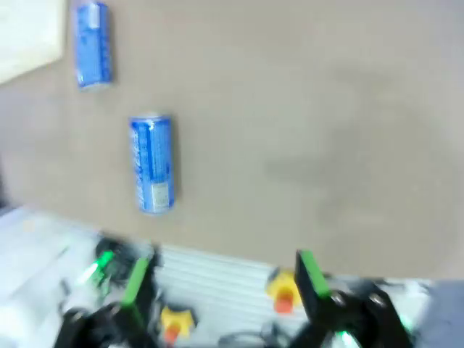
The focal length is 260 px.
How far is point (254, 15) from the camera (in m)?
0.274
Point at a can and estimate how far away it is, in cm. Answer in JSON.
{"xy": [150, 130], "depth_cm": 31.0}
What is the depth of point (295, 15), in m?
0.261
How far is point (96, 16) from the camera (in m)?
0.286
